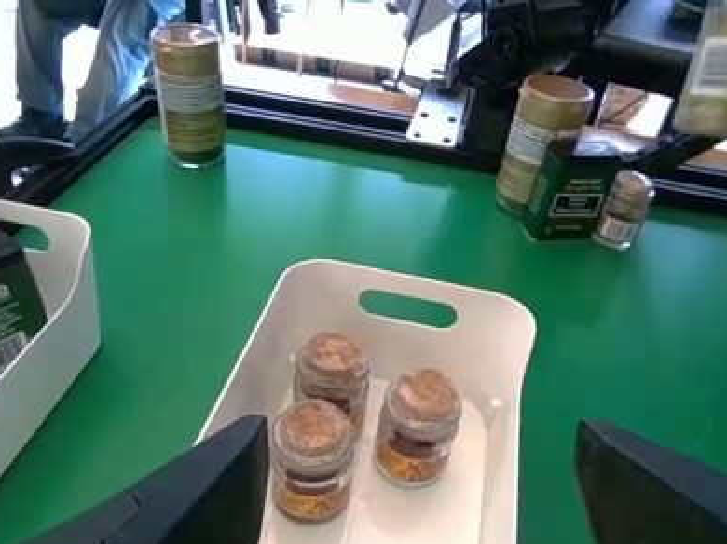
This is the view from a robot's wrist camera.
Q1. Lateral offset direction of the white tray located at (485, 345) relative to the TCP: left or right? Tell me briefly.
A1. It's right for the white tray located at (485, 345).

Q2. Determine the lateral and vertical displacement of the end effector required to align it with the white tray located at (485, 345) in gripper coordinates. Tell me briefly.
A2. Shift 0.066 metres to the right and 0.065 metres down.

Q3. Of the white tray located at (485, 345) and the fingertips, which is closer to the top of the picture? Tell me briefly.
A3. The white tray located at (485, 345) is nearer the top of the picture than the fingertips.

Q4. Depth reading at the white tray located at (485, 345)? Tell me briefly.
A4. Close to 0.348 metres.

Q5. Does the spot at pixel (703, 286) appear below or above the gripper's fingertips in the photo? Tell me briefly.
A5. In the photo, the spot at pixel (703, 286) is above the gripper's fingertips.

